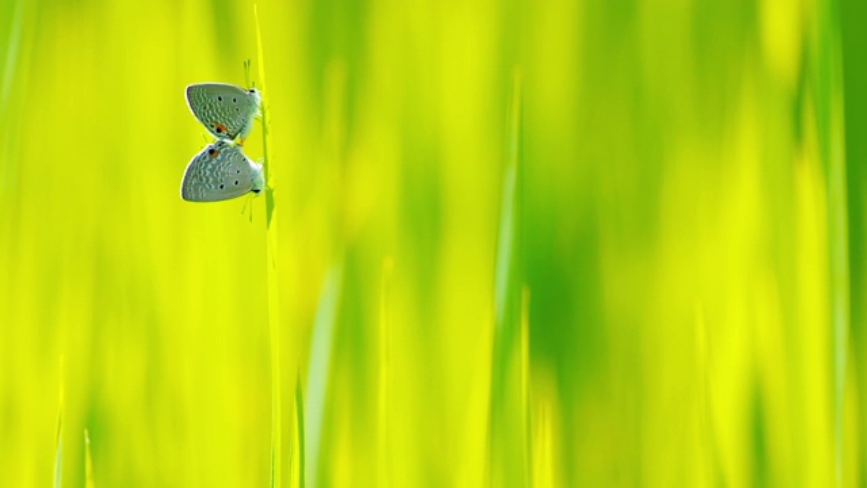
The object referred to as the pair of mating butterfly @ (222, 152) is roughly 2.2cm long.
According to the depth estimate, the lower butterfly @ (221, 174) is 28.7cm from the camera.
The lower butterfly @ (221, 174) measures 1.5cm across.
